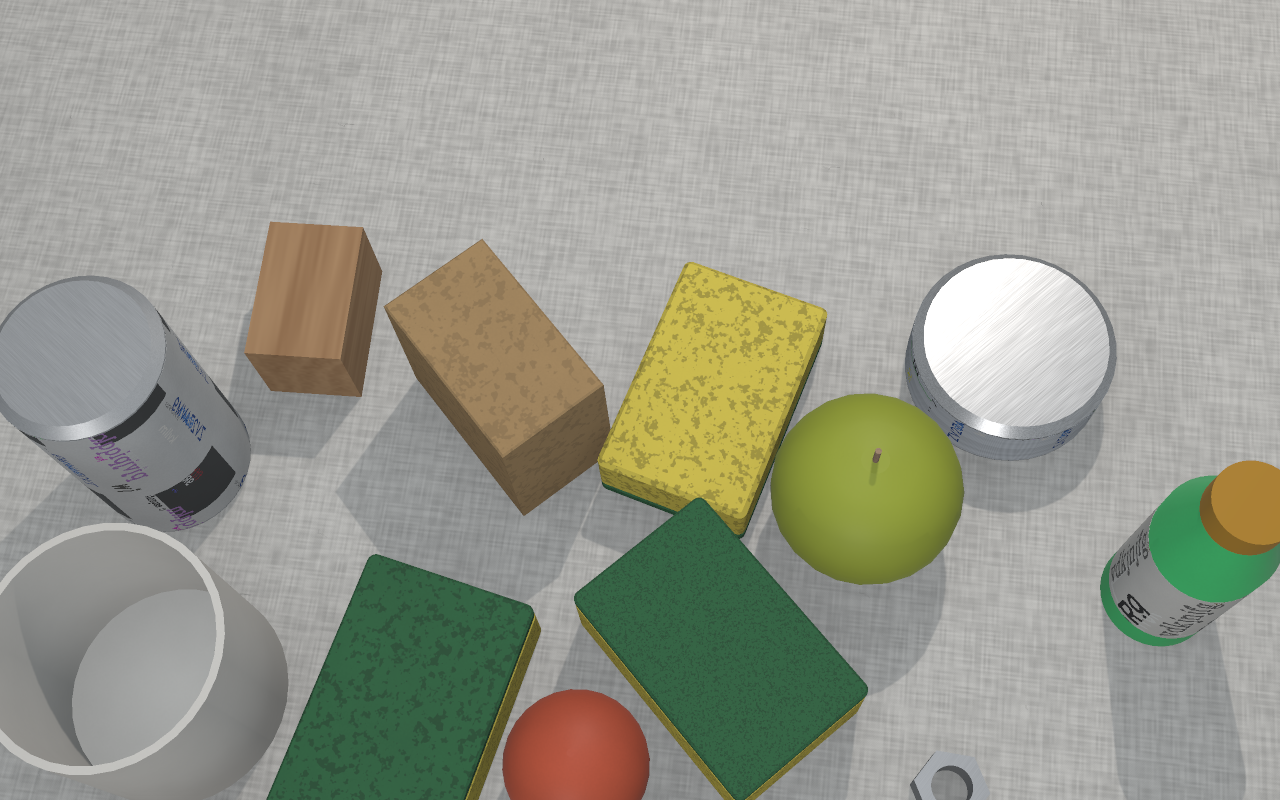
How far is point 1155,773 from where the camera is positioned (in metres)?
0.60

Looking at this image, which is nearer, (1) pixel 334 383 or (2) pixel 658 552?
(2) pixel 658 552

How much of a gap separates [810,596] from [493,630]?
0.13 meters

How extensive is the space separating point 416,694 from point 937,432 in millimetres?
228

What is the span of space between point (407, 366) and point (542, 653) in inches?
5.70

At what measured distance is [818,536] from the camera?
58.7cm

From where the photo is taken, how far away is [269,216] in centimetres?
71.0

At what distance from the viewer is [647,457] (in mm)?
625

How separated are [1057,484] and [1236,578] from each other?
0.12 metres

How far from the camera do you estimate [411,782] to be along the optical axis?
0.58m

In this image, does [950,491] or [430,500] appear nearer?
[950,491]

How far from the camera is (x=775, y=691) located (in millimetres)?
579

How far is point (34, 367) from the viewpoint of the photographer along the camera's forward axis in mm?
552

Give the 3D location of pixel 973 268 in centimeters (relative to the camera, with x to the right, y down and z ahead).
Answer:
(14.2, -5.6, 64.8)

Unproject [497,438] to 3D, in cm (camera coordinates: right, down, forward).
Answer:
(-5.5, 1.5, 58.3)

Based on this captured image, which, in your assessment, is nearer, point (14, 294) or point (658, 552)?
point (658, 552)

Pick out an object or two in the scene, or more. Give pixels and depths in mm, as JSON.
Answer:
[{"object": "can", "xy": [1010, 356], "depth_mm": 633}, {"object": "sponge", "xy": [712, 396], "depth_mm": 634}]

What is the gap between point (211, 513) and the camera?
0.65 metres
